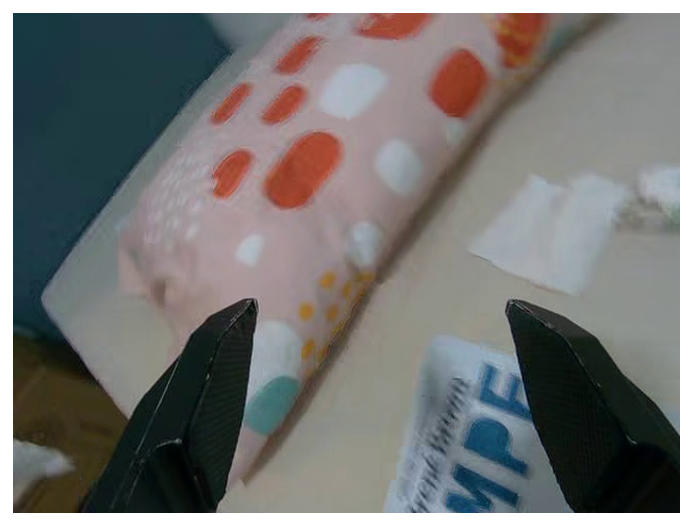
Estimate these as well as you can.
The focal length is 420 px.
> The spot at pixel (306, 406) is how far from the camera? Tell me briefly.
About 34 cm.
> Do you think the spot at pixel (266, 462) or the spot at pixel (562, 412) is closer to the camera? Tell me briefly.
the spot at pixel (562, 412)
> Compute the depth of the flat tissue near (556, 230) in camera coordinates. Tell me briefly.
I'd estimate 33 cm.
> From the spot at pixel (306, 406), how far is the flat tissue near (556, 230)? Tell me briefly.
It's about 24 cm.
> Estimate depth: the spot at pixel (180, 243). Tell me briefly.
The spot at pixel (180, 243) sits about 36 cm away.
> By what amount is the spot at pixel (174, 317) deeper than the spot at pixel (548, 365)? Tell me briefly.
It's 26 cm deeper.
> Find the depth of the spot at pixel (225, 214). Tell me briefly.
The camera is 34 cm from the spot at pixel (225, 214).
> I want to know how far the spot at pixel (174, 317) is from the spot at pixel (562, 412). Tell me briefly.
About 33 cm apart.
